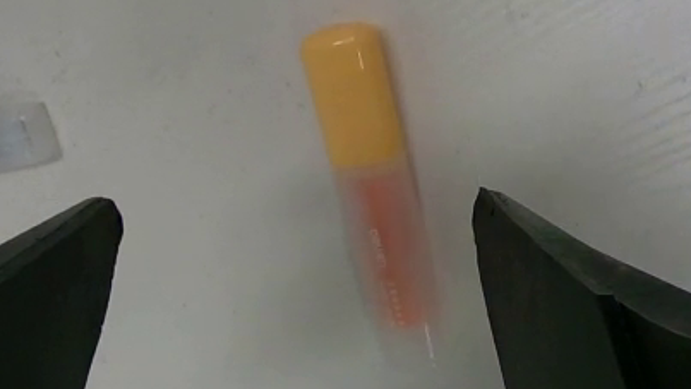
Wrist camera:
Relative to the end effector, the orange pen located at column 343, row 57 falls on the right.
